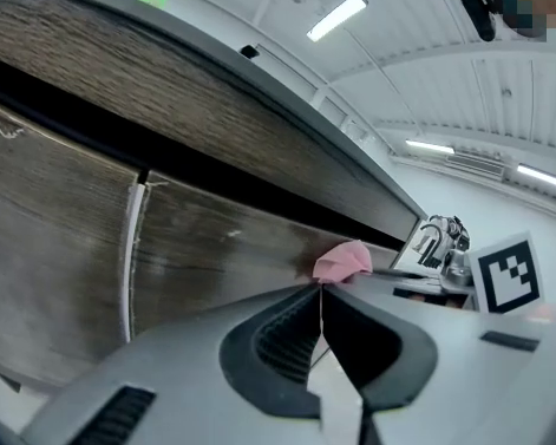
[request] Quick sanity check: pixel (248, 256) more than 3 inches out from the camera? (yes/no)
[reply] Yes.
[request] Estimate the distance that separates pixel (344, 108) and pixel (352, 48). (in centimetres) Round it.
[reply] Straight line: 163 centimetres.
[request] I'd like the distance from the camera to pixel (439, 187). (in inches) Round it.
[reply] Its depth is about 119 inches.
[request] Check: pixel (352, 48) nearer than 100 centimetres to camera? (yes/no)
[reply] No.
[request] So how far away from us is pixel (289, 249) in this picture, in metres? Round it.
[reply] Roughly 0.18 metres.
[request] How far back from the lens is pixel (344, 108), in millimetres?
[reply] 3417 millimetres from the camera.
